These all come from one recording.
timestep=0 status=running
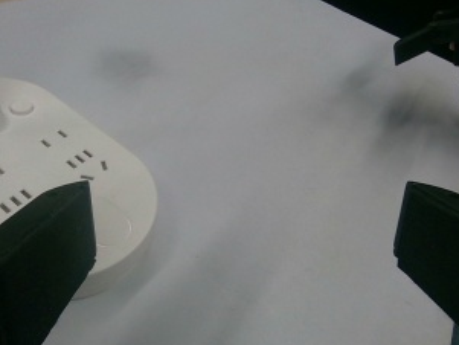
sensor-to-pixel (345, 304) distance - 22.5 centimeters
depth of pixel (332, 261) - 24.3 centimeters
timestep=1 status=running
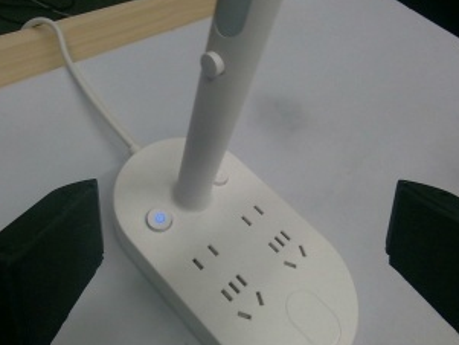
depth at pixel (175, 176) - 22.2 centimeters
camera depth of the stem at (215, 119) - 14.7 centimeters
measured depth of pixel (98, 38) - 35.2 centimeters
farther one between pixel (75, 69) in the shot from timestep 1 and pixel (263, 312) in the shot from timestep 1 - Pixel (75, 69) in the shot from timestep 1
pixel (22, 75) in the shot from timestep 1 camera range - 30.3 centimeters
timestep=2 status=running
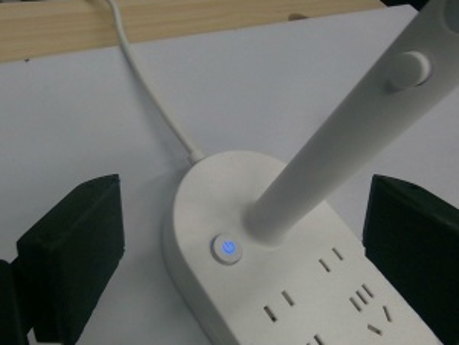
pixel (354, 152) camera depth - 11.5 centimeters
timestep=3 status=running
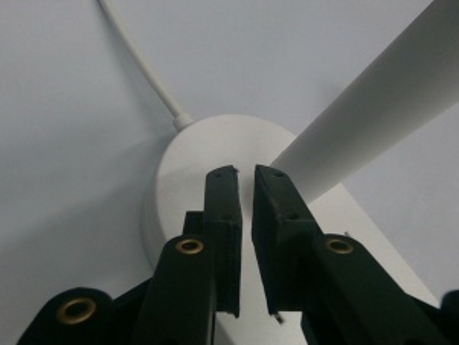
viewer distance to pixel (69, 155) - 15.4 centimeters
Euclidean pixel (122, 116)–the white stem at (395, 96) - 13.6 centimeters
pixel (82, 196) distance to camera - 14.8 centimeters
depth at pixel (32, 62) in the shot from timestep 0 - 29.0 centimeters
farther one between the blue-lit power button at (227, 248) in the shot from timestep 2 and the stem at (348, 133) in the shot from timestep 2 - The blue-lit power button
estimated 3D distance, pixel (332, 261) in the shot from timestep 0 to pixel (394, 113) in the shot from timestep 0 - 22.6 centimeters
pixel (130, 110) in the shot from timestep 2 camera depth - 23.0 centimeters
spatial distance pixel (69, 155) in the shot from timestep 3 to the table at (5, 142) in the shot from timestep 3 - 2.8 centimeters
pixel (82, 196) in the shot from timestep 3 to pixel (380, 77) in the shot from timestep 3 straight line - 12.7 centimeters
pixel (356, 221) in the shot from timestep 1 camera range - 27.8 centimeters
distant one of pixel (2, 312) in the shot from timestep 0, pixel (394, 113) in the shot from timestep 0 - Pixel (394, 113) in the shot from timestep 0
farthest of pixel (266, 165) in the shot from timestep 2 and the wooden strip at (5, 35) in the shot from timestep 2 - The wooden strip at (5, 35) in the shot from timestep 2
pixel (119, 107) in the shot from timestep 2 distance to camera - 22.8 centimeters
